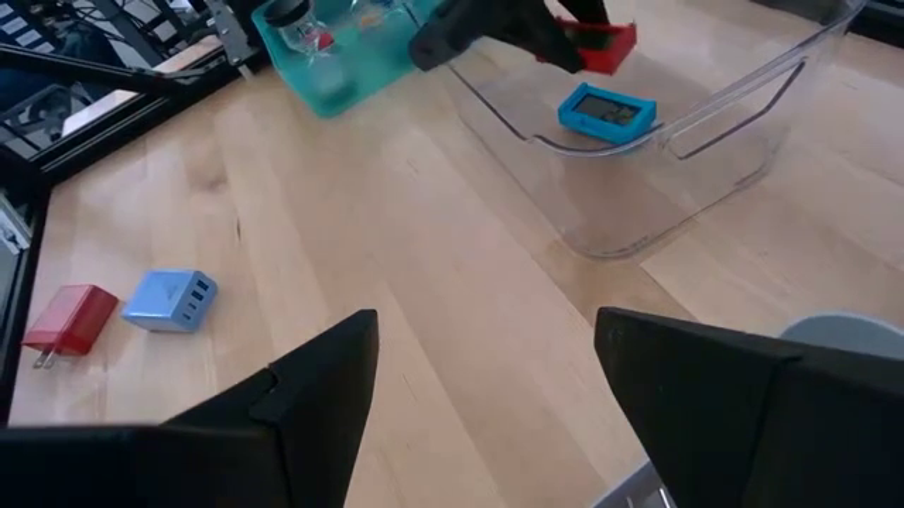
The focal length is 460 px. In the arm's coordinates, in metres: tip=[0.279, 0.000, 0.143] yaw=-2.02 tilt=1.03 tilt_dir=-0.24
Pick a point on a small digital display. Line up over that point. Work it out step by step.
Small digital display: pixel (595, 106)
Spot straight below the gripper: (576, 467)
Offset right in the picture ≈ 0.055 m
Offset up in the picture ≈ 0.249 m
Picture right, in the arm's axes = (cos(yaw), sin(yaw)) = (cos(-2.02), sin(-2.02)) = (-0.434, -0.901)
Picture up, in the arm's axes = (-sin(yaw), cos(yaw)) = (0.901, -0.434)
Move = offset right * picture right + offset up * picture up = 0.055 * (-0.434, -0.901) + 0.249 * (0.901, -0.434) = (0.200, -0.158) m
Goal = tip + move = (0.279, 0.000) + (0.200, -0.158) = (0.479, -0.158) m
Distance to move = sqrt(0.200^2 + (-0.158)^2) = 0.255 m
Lined up to begin with (within 0.02 m)? 0.255 >= 0.02, so no
